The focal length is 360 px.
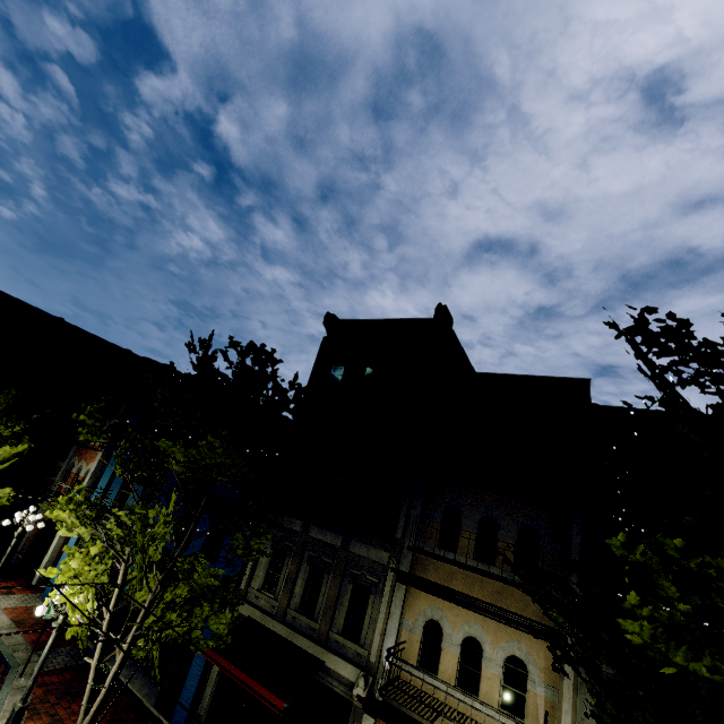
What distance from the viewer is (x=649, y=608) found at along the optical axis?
156 inches

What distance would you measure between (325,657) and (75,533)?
23.9 ft

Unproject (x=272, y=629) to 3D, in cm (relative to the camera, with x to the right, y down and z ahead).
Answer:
(-266, 790, 1070)

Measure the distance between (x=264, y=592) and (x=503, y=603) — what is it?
7448mm

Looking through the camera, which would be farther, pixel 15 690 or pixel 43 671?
pixel 43 671

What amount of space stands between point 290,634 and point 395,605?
333 centimetres

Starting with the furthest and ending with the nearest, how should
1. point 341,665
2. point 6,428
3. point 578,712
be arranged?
1. point 6,428
2. point 341,665
3. point 578,712

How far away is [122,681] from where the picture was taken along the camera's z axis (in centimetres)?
1235

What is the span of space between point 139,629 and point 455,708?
315 inches

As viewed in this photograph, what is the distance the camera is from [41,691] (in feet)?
35.7

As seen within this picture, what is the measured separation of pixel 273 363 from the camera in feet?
34.1

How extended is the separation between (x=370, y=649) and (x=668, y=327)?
10.3 metres

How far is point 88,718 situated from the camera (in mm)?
8703

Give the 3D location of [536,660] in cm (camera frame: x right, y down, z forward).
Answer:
(391, 666, 809)

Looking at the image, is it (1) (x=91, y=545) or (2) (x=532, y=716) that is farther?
(1) (x=91, y=545)

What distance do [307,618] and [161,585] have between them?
4.24 metres

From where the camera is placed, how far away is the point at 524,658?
8180 mm

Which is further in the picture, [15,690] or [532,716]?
[15,690]

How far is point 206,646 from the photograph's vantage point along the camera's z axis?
8.99 metres

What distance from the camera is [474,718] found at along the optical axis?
26.7 ft

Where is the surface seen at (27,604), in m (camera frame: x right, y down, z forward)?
(-14.14, 10.26, 15.31)

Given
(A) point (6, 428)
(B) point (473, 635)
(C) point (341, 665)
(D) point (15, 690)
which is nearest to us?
(B) point (473, 635)

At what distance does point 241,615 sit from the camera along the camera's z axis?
37.4 ft
